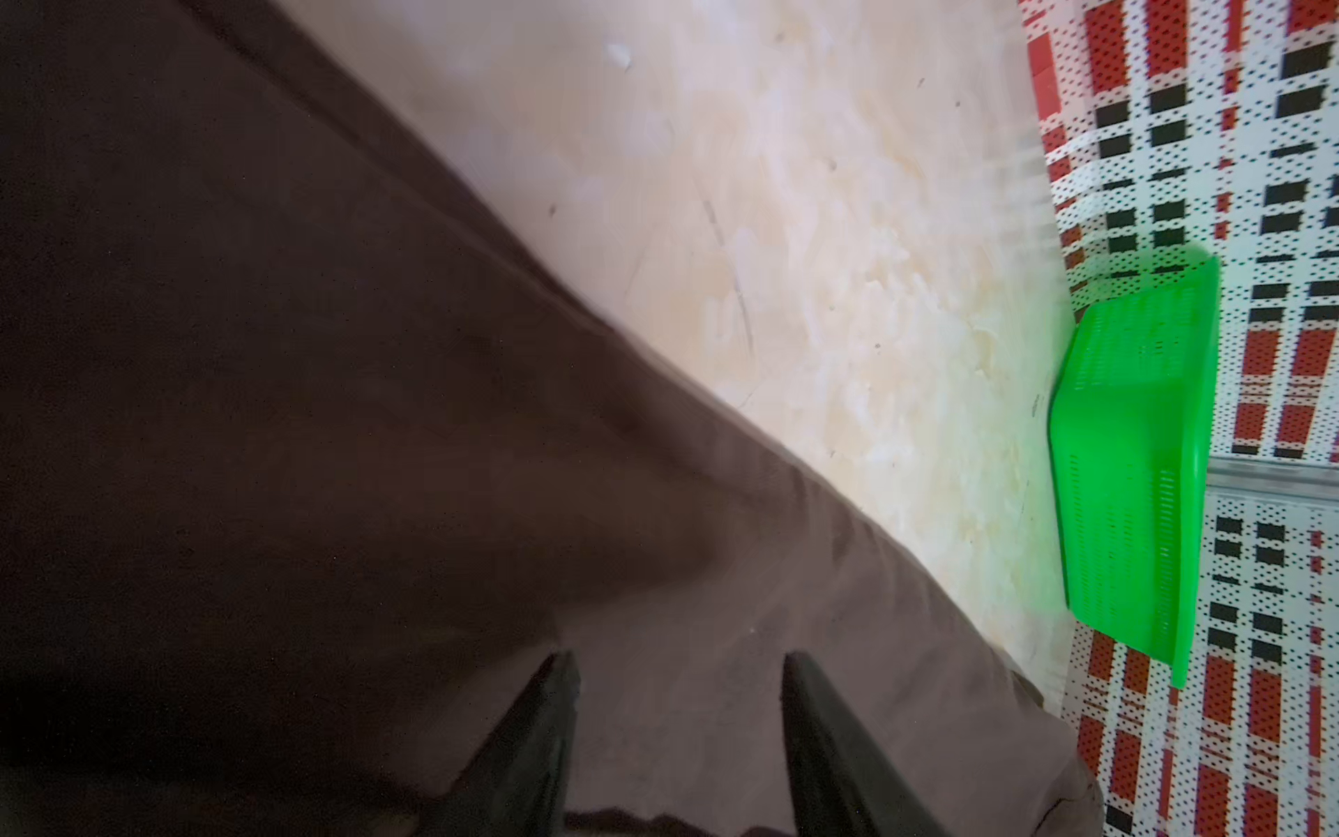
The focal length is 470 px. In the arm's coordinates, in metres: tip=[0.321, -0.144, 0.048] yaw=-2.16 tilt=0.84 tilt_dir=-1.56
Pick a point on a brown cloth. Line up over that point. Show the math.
Brown cloth: at (356, 478)
Spot straight below the gripper: (588, 622)
Offset right in the picture: about -0.048 m
Offset up in the picture: about 0.040 m
Picture right, in the arm's axes = (cos(yaw), sin(yaw)) = (cos(-2.16), sin(-2.16)) = (-0.556, -0.831)
Picture up, in the arm's axes = (-sin(yaw), cos(yaw)) = (0.831, -0.556)
Move = offset right * picture right + offset up * picture up = -0.048 * (-0.556, -0.831) + 0.040 * (0.831, -0.556) = (0.060, 0.018) m
Target = tip + move = (0.321, -0.144) + (0.060, 0.018) = (0.381, -0.126) m
Distance to move = sqrt(0.060^2 + 0.018^2) = 0.063 m
Lined up before the move (within 0.02 m)? 0.063 >= 0.02, so no
